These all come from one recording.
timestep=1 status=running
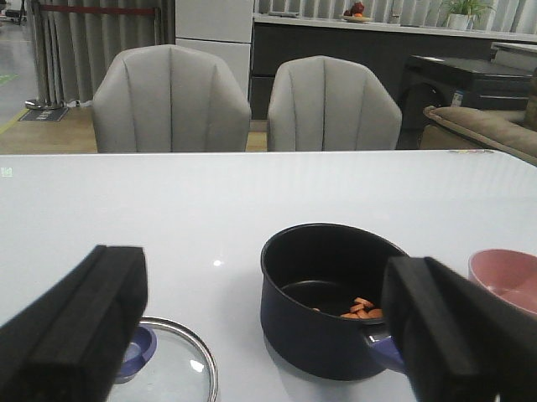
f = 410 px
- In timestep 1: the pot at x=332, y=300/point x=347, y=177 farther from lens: point x=347, y=177
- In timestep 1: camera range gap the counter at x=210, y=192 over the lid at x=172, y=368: 0.361 metres
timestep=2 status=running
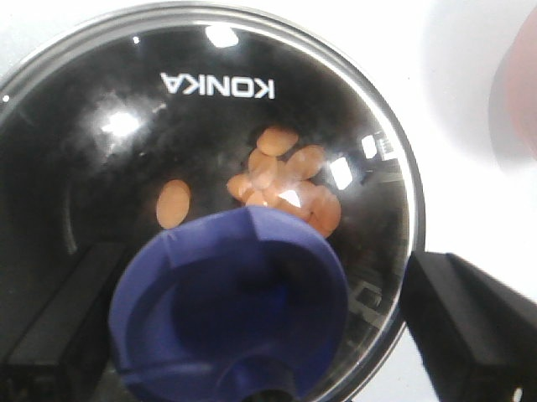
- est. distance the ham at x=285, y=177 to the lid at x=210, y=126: 0.051 metres
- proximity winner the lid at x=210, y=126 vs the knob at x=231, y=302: the knob
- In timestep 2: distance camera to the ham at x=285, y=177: 0.233 metres
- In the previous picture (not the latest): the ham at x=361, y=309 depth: 0.479 metres
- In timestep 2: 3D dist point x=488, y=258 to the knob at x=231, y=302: 0.244 metres
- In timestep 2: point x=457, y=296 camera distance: 0.087 metres
